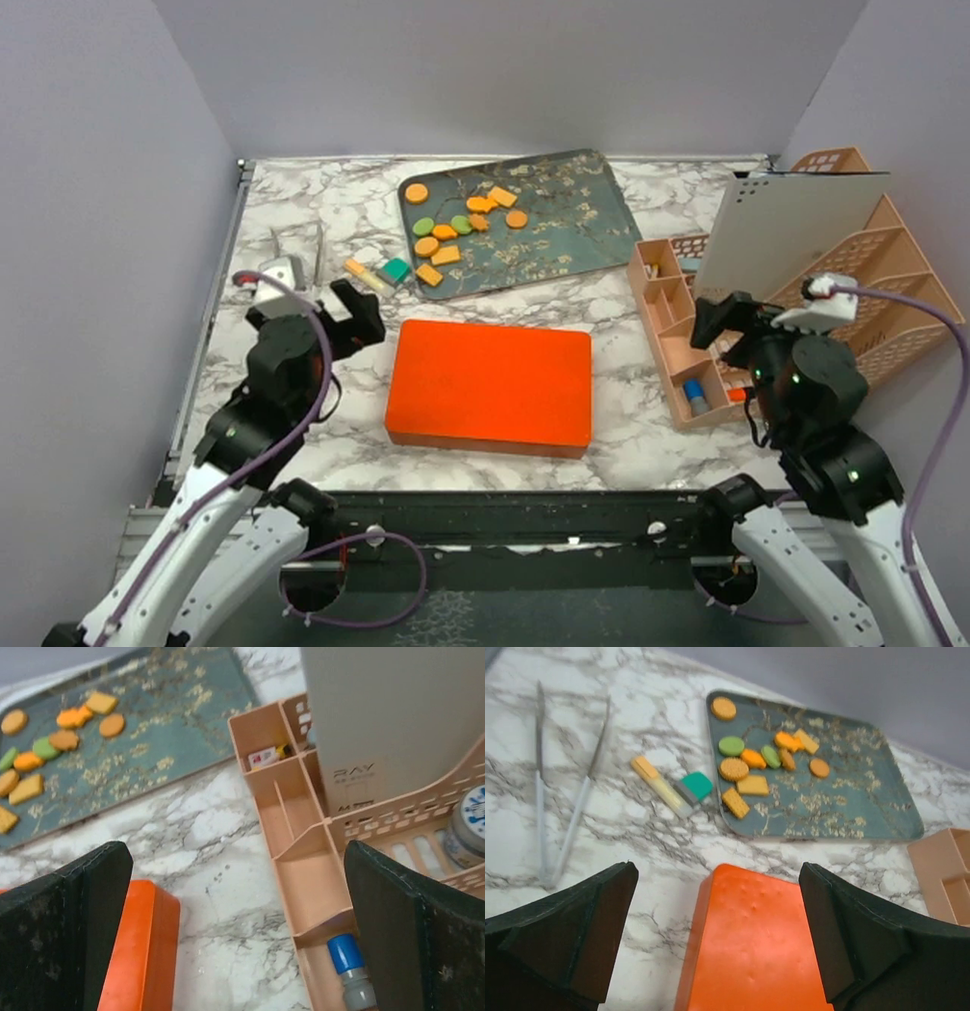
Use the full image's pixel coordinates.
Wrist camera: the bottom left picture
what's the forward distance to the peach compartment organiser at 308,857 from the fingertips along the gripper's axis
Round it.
~13 cm
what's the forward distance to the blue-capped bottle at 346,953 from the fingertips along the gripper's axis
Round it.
~3 cm
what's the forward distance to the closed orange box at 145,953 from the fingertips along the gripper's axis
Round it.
~4 cm
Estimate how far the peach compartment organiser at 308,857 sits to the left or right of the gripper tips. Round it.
7 cm right
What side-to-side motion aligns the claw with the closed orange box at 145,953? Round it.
9 cm left
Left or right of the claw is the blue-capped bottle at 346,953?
right
